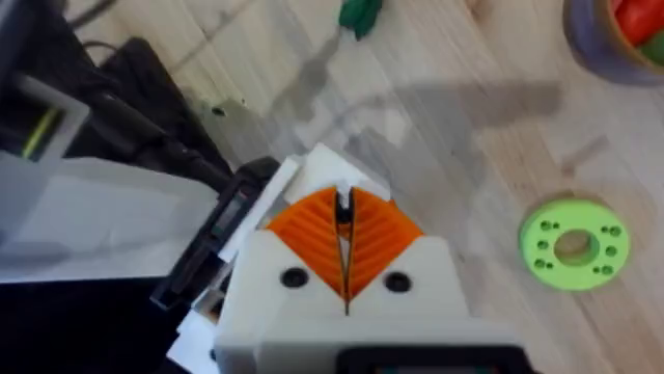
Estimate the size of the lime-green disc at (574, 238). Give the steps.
Real size ≈ 8.7 cm
Edges: (574, 199), (574, 290)
Size in the image = 290 − 199 = 91 px
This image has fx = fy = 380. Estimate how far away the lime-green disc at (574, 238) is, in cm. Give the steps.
Depth = focal length × real size ÷ size in the image = 380 × 8.7 ÷ 91 = 36.3 cm
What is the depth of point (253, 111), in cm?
39.9
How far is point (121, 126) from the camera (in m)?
0.228
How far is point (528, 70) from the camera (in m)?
0.343
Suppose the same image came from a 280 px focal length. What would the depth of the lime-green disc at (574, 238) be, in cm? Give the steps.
Depth = focal length × real size ÷ size in the image = 280 × 8.7 ÷ 91 = 26.8 cm
